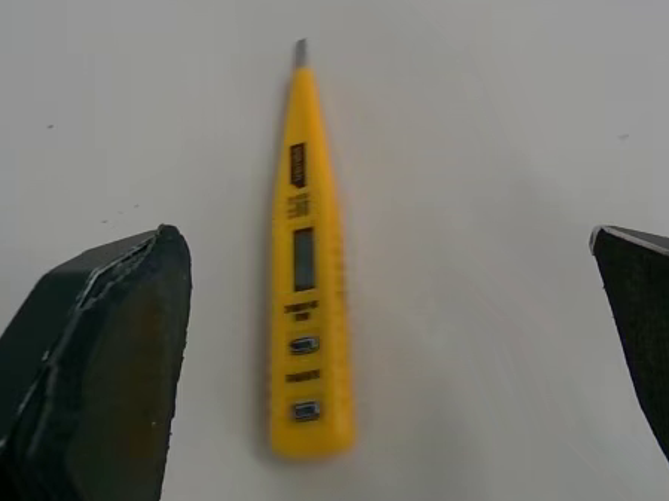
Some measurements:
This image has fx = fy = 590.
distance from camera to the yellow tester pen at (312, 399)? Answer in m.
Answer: 0.13 metres
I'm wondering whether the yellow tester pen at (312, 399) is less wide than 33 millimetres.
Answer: Yes
